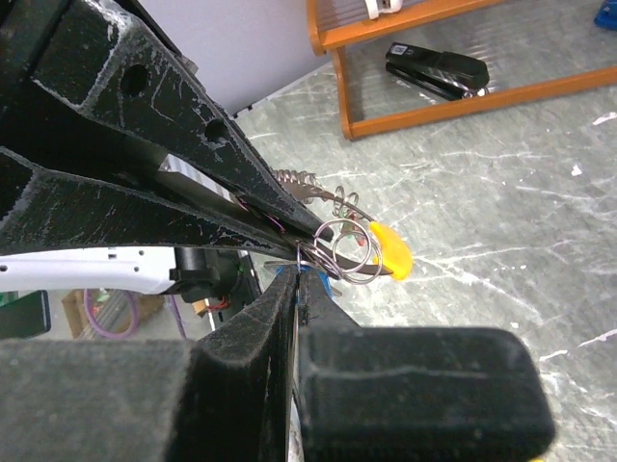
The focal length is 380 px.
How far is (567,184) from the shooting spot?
46.1 cm

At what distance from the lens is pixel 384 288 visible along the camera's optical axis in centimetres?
50.0

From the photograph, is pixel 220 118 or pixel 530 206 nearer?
pixel 220 118

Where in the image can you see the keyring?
(347, 252)

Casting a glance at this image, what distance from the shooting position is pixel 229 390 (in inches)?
1.76

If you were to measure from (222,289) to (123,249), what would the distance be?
17.1 centimetres

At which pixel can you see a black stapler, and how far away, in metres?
(439,70), 0.496 metres

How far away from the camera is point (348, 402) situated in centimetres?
3.0

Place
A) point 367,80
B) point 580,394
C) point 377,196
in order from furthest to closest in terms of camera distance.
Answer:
point 367,80, point 377,196, point 580,394

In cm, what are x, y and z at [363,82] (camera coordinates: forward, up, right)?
(58.2, 22.5, 7.4)

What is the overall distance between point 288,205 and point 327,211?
40.8 cm

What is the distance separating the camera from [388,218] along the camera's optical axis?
521 millimetres

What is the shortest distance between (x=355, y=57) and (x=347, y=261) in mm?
525

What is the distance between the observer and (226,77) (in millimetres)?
614

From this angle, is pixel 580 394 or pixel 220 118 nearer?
pixel 220 118

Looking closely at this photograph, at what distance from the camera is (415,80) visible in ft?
1.779

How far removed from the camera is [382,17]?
0.411 metres

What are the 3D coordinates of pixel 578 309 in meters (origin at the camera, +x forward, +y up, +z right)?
(0.426, -0.092, 0.299)
